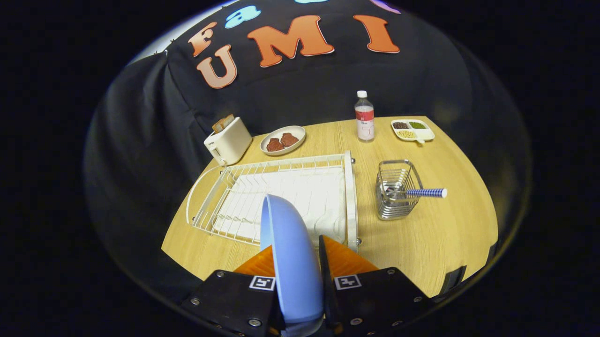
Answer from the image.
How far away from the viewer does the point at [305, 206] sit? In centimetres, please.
34.0
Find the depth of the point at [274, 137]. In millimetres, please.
639
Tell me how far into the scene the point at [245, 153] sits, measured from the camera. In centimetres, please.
64.0
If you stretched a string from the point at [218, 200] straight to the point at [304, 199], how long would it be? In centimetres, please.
30.0
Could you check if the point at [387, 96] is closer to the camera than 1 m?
yes
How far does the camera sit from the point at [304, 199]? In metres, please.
0.358
